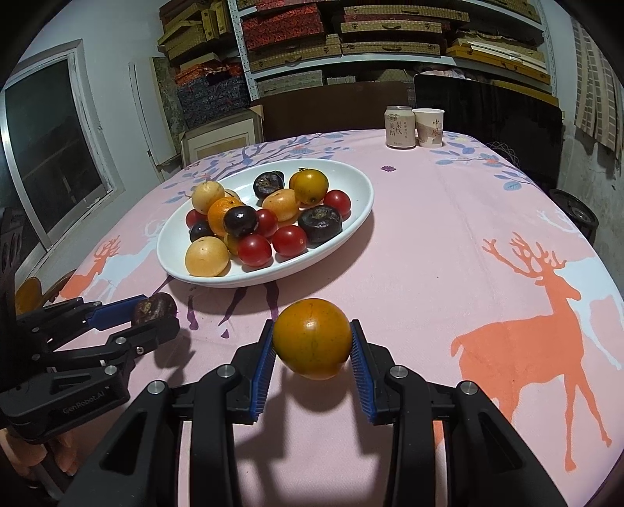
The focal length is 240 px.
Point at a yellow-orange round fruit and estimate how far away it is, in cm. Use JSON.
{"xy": [312, 337], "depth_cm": 9.5}
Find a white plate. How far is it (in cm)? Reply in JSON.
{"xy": [350, 183], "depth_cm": 28.4}
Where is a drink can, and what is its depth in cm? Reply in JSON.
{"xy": [399, 127], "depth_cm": 40.5}
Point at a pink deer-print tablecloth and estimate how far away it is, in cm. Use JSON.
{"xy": [448, 252], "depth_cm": 19.9}
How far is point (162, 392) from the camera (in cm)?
6.1
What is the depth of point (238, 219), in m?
0.199
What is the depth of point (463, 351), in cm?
13.0
